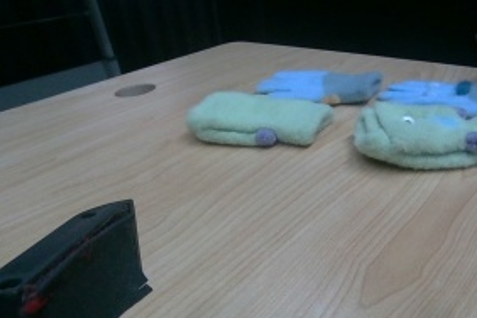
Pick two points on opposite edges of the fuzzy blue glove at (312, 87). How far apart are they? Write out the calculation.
Real size: about 12.5 cm
Edges: (257, 87), (378, 87)
Size in the image = 378 - 257 = 121 px
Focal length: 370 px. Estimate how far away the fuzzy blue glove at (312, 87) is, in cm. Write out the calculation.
Distance = focal length * real size / size in the image = 370 * 12.5 / 121 = 38.2 cm
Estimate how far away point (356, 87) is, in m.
0.35
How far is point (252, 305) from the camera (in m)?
0.17
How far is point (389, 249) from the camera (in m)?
0.19
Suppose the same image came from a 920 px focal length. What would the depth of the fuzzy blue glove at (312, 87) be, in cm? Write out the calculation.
Distance = focal length * real size / size in the image = 920 * 12.5 / 121 = 95.0 cm
